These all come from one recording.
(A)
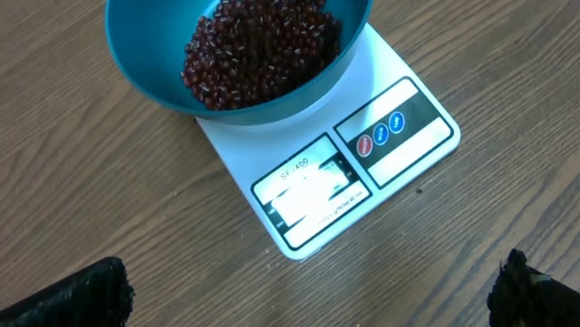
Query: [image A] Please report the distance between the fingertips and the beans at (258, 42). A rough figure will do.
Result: ~0.21 m
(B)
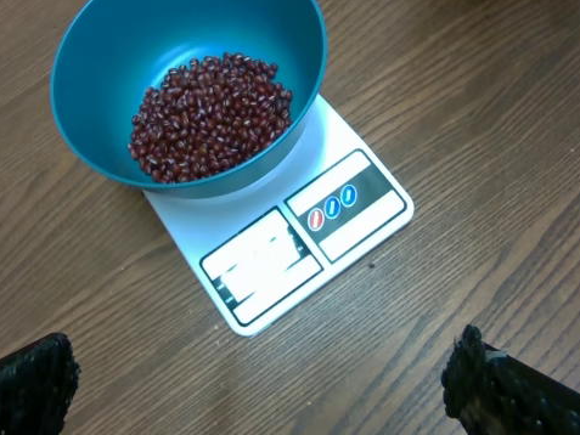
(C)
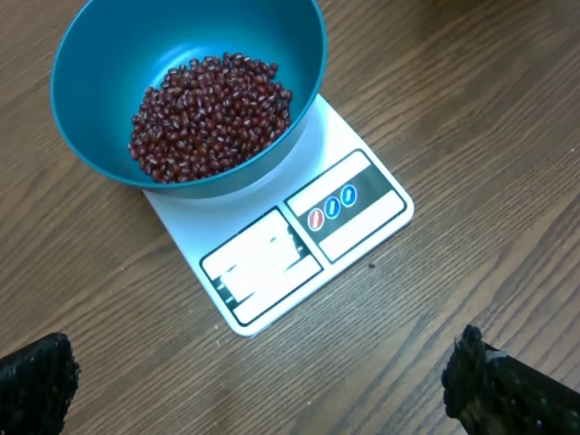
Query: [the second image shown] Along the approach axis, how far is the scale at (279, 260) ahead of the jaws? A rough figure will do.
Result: ~0.16 m
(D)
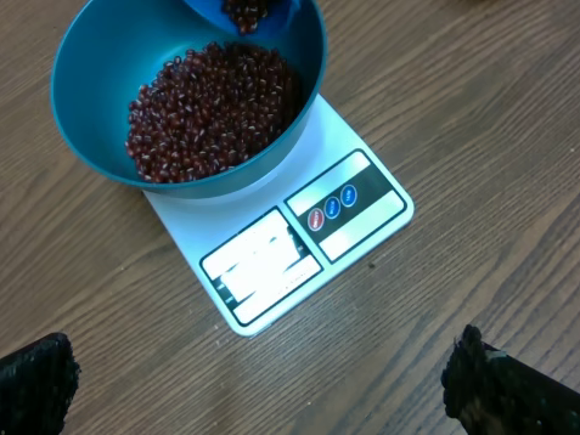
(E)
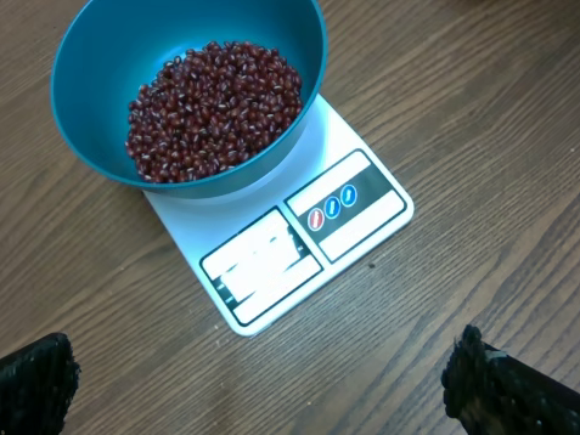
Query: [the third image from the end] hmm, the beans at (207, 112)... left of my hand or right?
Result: left
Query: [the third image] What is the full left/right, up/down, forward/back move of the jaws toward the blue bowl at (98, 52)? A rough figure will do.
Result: left: 0.11 m, up: 0.06 m, forward: 0.22 m
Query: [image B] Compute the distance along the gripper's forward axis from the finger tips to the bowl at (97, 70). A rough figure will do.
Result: ~0.21 m
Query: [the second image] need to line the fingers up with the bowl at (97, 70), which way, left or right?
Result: left
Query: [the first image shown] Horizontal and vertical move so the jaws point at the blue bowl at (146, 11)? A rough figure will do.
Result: left: 0.12 m, up: 0.04 m
